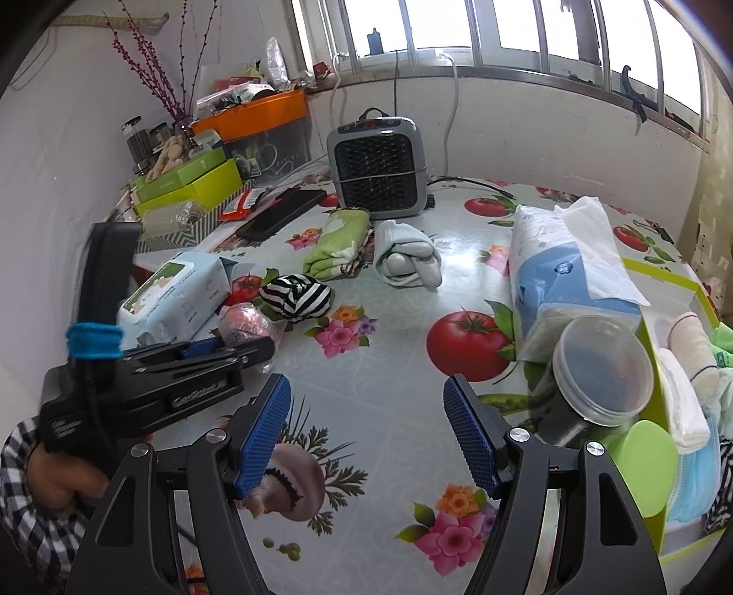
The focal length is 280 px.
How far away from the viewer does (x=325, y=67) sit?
20.63 inches

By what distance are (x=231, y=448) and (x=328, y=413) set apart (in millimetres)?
118

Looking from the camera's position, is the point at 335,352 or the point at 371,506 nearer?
the point at 371,506

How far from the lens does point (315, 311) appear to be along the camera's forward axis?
239 mm

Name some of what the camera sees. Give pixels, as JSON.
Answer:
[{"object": "yellow-green box", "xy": [664, 279]}]

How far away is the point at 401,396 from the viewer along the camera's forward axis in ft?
0.603

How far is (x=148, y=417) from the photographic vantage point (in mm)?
90

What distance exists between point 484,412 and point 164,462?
0.106 meters

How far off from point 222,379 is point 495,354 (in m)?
0.182

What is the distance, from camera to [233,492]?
0.191 ft

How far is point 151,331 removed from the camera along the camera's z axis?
20.3 centimetres

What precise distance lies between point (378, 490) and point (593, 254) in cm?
22.4

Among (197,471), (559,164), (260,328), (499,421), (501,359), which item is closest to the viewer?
(197,471)

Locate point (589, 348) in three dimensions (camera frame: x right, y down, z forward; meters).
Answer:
(0.122, 0.022, 0.115)

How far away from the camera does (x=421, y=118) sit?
19.74 inches

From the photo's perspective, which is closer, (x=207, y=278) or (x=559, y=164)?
(x=207, y=278)

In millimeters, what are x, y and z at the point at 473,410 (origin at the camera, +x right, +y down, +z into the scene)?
(38, 36, 88)

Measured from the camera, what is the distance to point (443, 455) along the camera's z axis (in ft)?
0.488
